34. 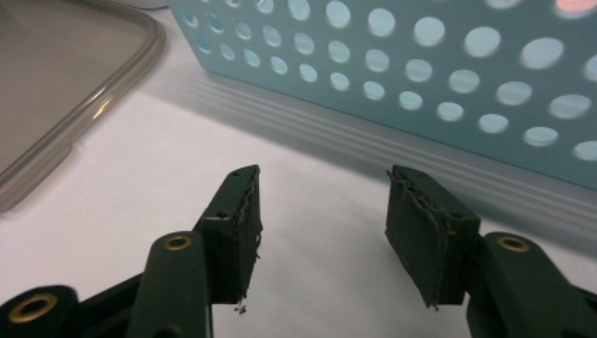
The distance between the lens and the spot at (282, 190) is 13.1 cm.
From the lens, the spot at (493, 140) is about 11.5 cm away.
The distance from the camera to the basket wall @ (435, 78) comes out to 10.5 cm.
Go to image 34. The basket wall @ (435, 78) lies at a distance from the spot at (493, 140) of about 3.5 cm.
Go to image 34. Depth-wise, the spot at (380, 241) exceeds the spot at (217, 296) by 4.2 cm.
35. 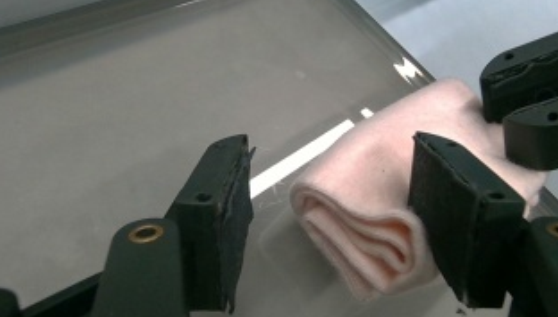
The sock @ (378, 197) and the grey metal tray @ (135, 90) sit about 9.1 cm from each other.
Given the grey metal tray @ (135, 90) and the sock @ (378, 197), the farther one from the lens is the grey metal tray.
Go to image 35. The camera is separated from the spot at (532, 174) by 9.7 cm.
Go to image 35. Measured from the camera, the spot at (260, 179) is 13.0 cm away.
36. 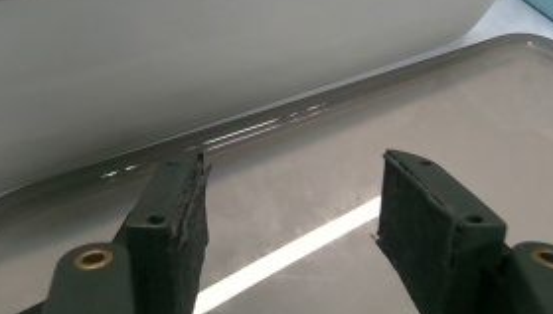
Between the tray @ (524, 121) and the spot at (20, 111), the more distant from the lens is the tray @ (524, 121).
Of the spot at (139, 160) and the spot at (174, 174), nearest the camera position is the spot at (174, 174).
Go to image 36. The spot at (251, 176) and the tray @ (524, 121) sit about 13.8 cm from each other.
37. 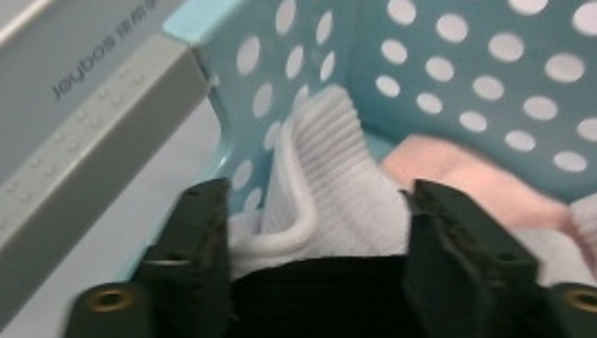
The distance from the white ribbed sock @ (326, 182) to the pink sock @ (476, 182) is 5.0 cm.
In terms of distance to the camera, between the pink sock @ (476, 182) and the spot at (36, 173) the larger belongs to the pink sock @ (476, 182).
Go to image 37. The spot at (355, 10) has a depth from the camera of 14.1 cm.
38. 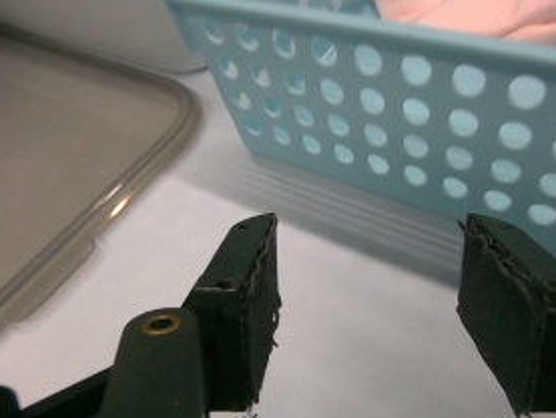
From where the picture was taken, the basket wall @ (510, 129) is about 11.5 cm away.
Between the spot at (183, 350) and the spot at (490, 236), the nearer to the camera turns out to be the spot at (183, 350).
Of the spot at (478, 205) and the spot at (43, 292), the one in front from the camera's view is the spot at (478, 205).
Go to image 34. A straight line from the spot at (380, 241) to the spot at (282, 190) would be 4.5 cm long.
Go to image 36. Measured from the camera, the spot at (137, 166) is 15.1 cm away.
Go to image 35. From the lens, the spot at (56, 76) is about 13.1 cm away.
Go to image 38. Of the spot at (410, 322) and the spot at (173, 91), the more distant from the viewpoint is the spot at (173, 91).
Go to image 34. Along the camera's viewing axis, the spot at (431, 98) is 11.3 cm out.
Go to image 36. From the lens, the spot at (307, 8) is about 14.1 cm away.
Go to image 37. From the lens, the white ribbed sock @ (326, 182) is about 14.1 cm away.
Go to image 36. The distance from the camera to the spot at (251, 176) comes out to 16.0 cm.
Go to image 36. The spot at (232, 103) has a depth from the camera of 16.2 cm.
